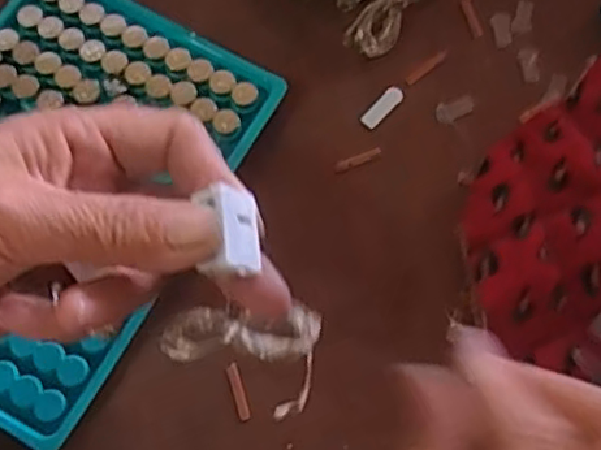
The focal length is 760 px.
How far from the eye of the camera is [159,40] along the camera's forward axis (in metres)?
0.345

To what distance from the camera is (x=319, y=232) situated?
0.333 m

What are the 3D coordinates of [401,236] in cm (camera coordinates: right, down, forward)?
(4.4, 0.5, 33.4)

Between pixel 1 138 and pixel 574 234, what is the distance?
9.03 inches

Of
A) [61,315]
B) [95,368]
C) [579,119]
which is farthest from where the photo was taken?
[579,119]

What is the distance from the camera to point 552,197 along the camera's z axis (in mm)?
329

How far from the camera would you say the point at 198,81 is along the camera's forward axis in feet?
1.120

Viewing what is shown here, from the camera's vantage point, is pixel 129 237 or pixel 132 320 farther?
pixel 132 320

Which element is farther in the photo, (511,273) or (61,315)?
(511,273)

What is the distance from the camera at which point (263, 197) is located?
0.336 metres

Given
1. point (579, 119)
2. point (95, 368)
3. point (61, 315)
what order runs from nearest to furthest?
1. point (61, 315)
2. point (95, 368)
3. point (579, 119)

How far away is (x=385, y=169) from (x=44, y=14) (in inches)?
6.73

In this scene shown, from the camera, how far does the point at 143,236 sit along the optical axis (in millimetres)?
227

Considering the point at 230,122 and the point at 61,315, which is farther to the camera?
the point at 230,122

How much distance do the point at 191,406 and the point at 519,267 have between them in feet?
0.489

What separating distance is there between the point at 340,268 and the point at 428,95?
9.4 centimetres

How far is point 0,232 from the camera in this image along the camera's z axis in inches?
8.50

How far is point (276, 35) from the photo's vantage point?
1.188 ft

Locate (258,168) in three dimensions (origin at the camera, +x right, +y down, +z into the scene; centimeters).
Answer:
(-1.9, -2.5, 33.5)

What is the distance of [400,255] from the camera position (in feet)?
1.084

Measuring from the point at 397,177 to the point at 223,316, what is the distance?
0.120m

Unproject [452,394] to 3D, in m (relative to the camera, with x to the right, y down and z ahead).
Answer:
(0.045, 0.050, 0.223)
